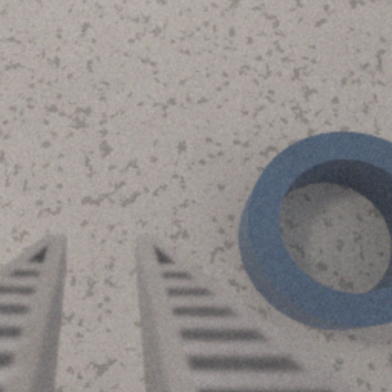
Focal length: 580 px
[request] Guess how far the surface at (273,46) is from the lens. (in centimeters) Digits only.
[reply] 42.7
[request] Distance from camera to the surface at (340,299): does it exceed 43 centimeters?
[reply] no
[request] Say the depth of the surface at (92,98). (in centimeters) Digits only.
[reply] 41.0
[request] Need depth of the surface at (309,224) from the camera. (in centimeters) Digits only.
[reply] 39.4
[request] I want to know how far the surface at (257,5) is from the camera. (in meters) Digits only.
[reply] 0.435
